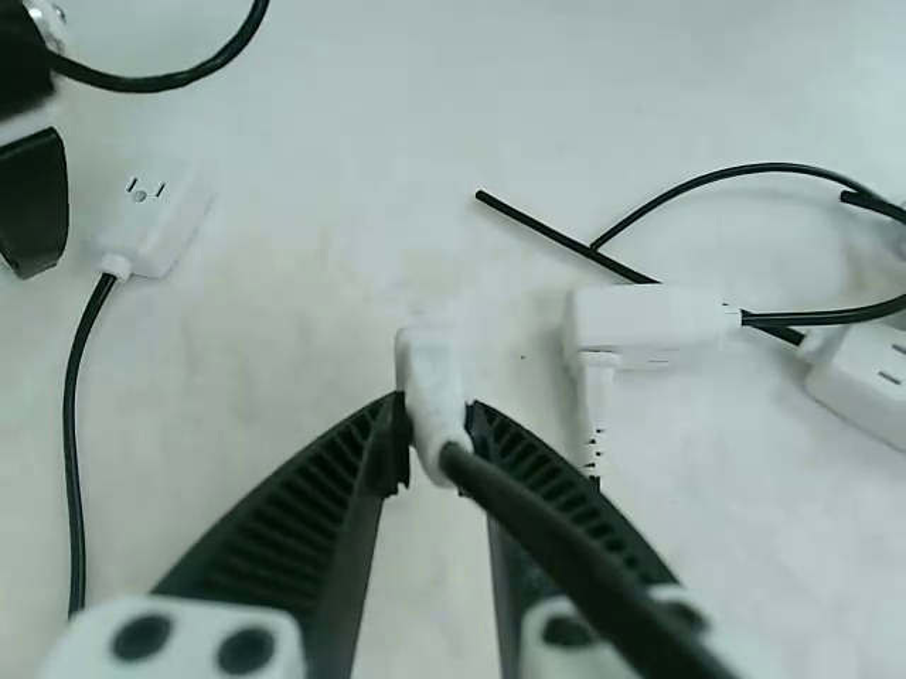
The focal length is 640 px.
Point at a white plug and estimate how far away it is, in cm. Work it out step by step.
Position in the image: (429, 386)
Endpoints: (407, 410), (464, 401)
Apparent span = sqrt((464 - 407)**2 + (410 - 401)**2) = 58 px
True span ~ 1.2 cm
Depth = focal length * true span / apparent span = 640 * 1.2 / 58 = 13.2 cm
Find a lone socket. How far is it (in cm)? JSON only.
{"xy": [149, 221], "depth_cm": 25.9}
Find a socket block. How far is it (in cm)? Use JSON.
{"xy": [865, 381], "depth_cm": 20.2}
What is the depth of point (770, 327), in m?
0.226
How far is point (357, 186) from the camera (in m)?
0.281
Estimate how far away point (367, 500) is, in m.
0.112
